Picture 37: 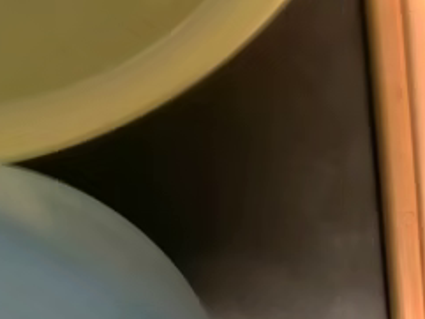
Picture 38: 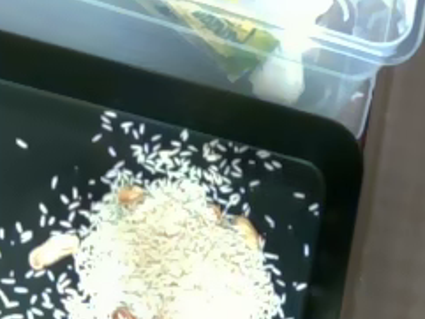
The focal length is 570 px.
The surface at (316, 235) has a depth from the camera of 336 millimetres.
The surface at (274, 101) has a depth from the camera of 341 millimetres.
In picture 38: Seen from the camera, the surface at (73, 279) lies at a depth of 310 millimetres.
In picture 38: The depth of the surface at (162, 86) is 333 millimetres.
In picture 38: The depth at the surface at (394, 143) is 365 millimetres.
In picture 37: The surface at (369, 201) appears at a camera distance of 136 millimetres.
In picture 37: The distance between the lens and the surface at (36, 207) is 121 millimetres.
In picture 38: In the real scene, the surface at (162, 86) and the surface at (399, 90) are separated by 159 millimetres, point to point.
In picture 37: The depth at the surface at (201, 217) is 134 millimetres.
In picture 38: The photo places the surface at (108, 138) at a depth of 345 millimetres.
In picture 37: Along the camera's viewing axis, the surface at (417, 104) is 134 millimetres out.
